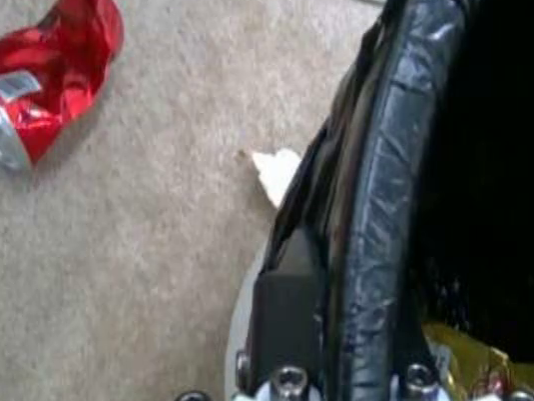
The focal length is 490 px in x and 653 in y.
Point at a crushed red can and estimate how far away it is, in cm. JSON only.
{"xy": [39, 76], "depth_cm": 32.5}
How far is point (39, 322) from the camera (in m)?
0.311
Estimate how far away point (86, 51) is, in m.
0.355
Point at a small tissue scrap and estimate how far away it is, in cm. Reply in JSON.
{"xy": [275, 168], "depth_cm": 44.4}
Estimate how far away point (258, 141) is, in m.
0.460
